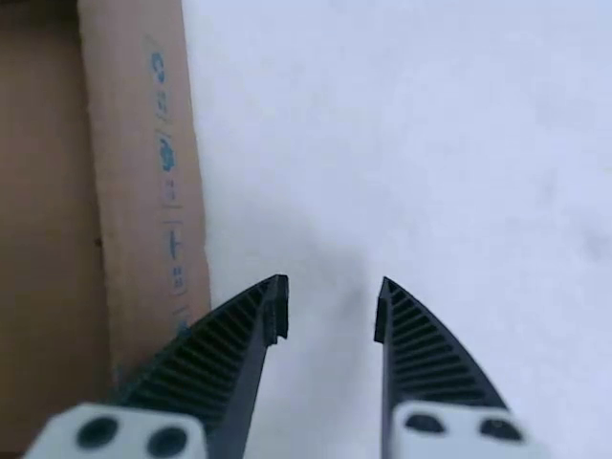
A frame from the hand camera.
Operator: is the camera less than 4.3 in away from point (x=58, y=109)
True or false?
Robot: false
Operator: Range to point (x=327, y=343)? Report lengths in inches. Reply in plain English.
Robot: The depth is 6.0 in.
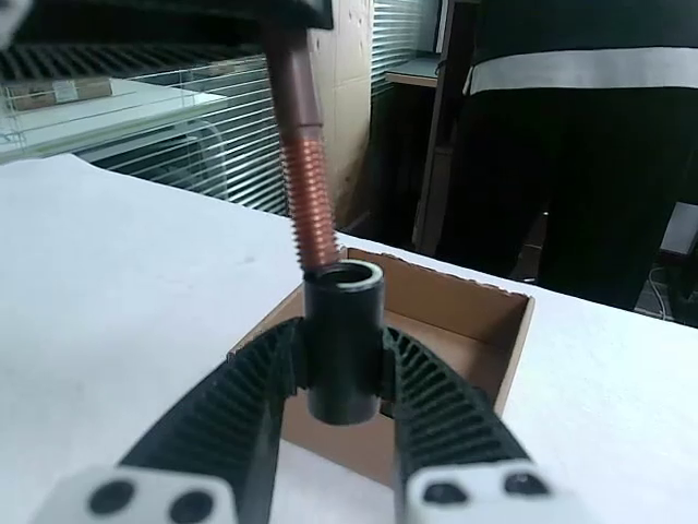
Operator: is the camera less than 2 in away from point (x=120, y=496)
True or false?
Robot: false
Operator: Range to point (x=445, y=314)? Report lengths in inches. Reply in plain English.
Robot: The depth is 15.2 in.
